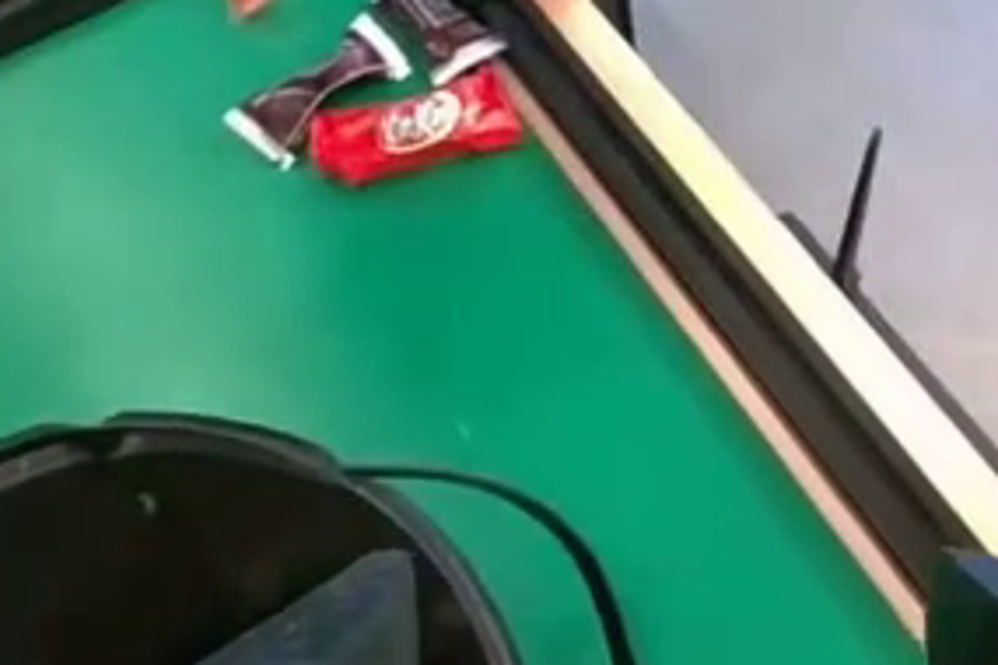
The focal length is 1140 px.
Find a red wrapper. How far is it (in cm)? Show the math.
Position in the image: (379, 141)
Endpoints: (317, 158), (509, 103)
Span in the image = sqrt((509 - 317)^2 + (158 - 103)^2) = 200 px
Real span ≈ 7.6 cm
Depth = focal length * real span / span in the image = 1140 * 7.6 / 200 = 43.3 cm
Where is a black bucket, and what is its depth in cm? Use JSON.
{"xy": [99, 544], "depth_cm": 26.3}
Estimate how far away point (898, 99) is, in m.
1.554
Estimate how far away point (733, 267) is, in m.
0.392
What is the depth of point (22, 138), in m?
0.480
